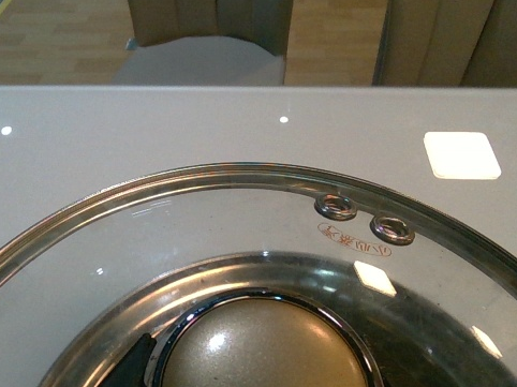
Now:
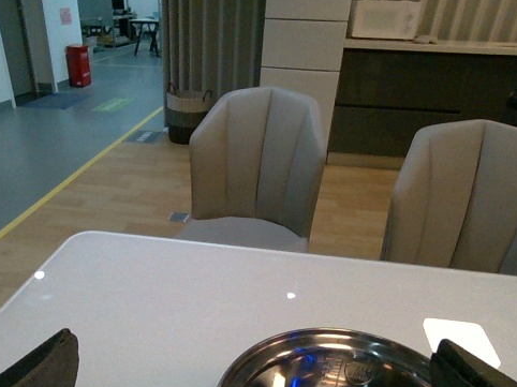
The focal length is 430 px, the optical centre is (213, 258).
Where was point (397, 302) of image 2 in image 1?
[386, 152]
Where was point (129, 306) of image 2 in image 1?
[6, 200]
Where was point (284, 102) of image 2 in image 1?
out of view
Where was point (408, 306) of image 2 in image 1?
[401, 156]
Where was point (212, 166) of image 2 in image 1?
out of view
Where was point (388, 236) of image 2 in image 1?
[385, 44]
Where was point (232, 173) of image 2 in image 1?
out of view
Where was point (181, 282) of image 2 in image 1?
[82, 154]
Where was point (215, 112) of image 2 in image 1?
out of view
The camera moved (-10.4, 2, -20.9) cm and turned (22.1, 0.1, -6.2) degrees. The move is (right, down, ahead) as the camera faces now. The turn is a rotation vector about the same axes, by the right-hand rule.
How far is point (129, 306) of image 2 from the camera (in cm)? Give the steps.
Match in image 1: (6, 200)
Lens distortion: small
Corrected for the turn = (6, 200) rotated by (-22.1, -0.1, 6.2) degrees = (1, 345)
Disparity in x = 1 − 129 = -128 px
Pixels from centre = 1 − 213 = -212 px
Depth = (focal length × move right − pixels from centre × move ahead) / disparity = (430 × (-10.4) − (-212) × (-20.9)) / (-128) = (-4472 − 4430.8) / (-128) = -8902.8 / (-128) = 69.6 cm
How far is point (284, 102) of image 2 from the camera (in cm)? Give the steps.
Match in image 1: out of view, so can't triangulate
Depth ≈ 140.5 cm
